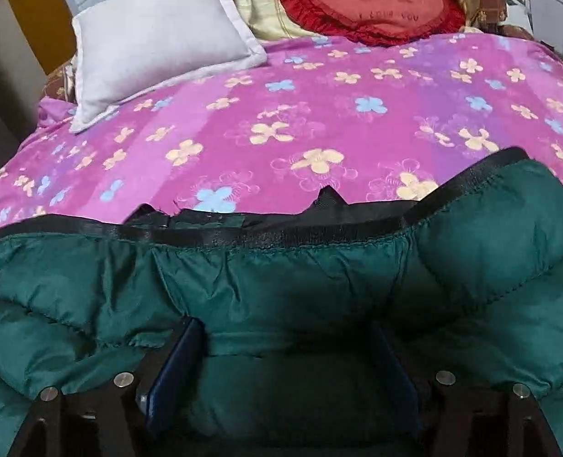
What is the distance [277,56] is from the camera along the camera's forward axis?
0.507m

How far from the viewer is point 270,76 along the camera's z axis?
385 millimetres

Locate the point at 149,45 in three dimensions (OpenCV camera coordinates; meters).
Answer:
(-0.258, -0.372, 0.430)

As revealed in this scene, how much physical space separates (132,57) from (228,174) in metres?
0.426

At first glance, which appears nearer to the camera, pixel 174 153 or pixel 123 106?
pixel 174 153

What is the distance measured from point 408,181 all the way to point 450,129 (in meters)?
0.107

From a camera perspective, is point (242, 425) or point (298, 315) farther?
point (298, 315)

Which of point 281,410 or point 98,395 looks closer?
point 98,395

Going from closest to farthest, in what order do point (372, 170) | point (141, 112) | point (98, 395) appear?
point (98, 395)
point (372, 170)
point (141, 112)

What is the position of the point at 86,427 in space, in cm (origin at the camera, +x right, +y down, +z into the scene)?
(-5.5, 5.4, 5.0)

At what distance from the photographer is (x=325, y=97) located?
31.5 centimetres

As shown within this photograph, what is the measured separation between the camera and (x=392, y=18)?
471 mm

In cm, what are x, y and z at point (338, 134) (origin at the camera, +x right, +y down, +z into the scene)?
(5.6, -9.3, 26.4)

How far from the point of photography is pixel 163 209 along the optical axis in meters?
0.246

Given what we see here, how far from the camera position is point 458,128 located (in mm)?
248

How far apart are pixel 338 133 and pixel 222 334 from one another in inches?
8.67

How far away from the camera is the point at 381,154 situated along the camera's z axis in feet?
0.781

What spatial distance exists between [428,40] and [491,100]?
0.304m

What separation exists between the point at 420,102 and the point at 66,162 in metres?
0.557

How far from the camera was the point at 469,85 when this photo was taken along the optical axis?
307 mm

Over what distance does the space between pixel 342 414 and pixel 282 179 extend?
0.621 ft

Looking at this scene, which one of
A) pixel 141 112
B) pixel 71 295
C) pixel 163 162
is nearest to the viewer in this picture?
pixel 71 295

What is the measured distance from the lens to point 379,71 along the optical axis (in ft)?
1.139
